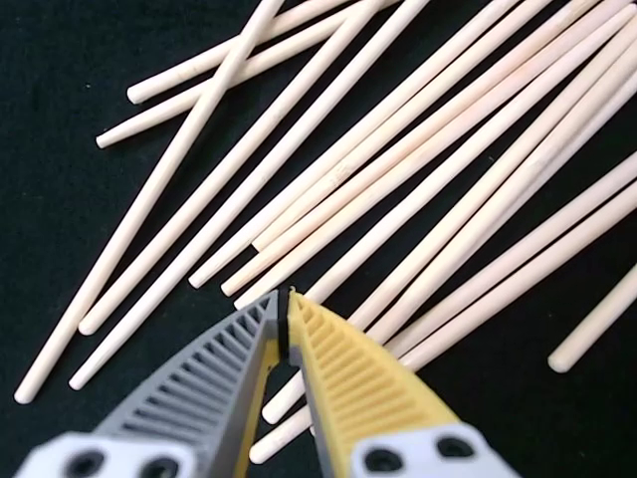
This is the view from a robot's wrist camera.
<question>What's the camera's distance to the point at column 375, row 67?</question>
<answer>Roughly 147 millimetres</answer>
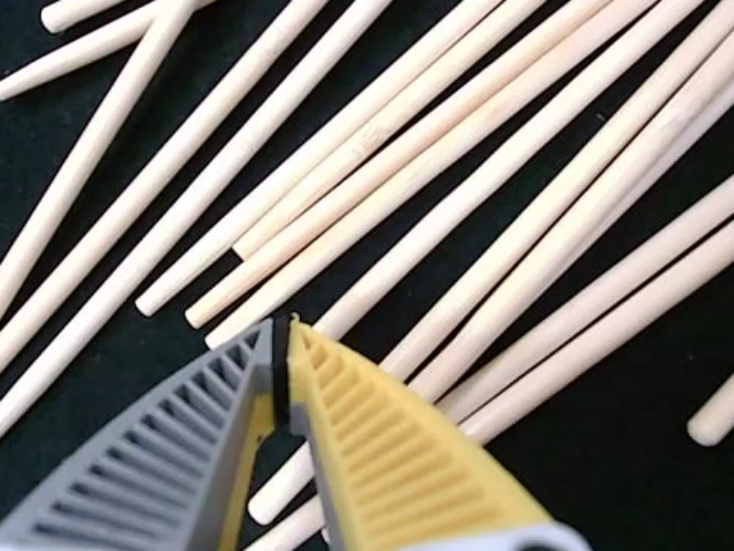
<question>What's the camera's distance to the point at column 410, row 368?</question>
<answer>Roughly 137 millimetres</answer>
